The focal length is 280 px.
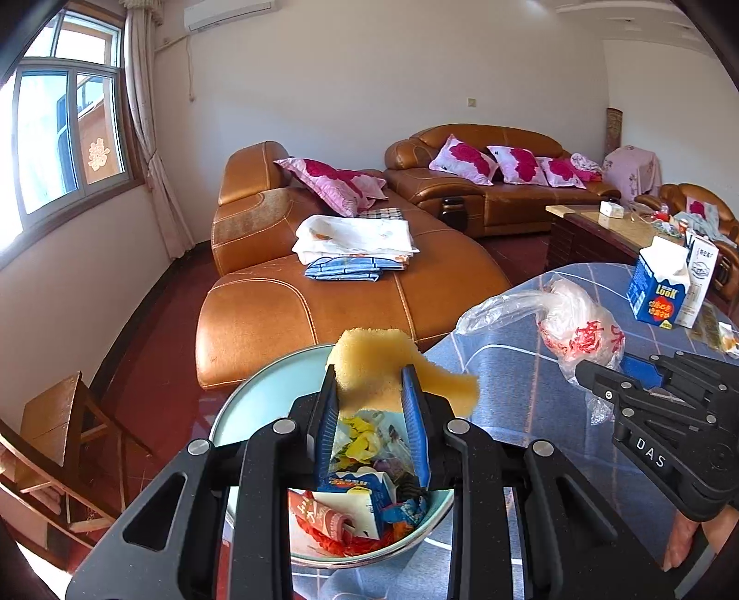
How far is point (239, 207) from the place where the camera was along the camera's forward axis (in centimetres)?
102.4

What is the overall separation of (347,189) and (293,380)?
1.19 m

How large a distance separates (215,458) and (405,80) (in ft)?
9.23

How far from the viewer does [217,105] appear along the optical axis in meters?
1.71

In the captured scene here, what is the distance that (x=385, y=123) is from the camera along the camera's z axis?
2.15m

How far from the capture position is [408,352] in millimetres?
127

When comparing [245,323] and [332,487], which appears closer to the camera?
[332,487]

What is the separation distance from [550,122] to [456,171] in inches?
76.15

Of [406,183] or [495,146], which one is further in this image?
[495,146]

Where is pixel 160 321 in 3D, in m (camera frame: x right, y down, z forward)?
(-1.371, 0.118, 1.498)

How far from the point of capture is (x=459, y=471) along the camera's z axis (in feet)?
0.21

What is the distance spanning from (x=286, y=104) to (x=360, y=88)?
644 mm

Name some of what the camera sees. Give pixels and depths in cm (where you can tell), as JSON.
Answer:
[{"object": "yellow sponge scrap", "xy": [369, 364], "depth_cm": 11.5}, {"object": "pale blue basin", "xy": [258, 392], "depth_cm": 26.5}, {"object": "wooden chair", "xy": [59, 434]}, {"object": "bag", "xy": [572, 322], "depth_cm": 16.0}]

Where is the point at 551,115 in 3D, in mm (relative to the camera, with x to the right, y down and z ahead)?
(2125, -2200, 2278)

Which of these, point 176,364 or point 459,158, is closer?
point 176,364

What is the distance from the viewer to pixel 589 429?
0.16 metres

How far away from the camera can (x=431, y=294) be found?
787mm

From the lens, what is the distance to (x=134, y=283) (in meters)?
1.45
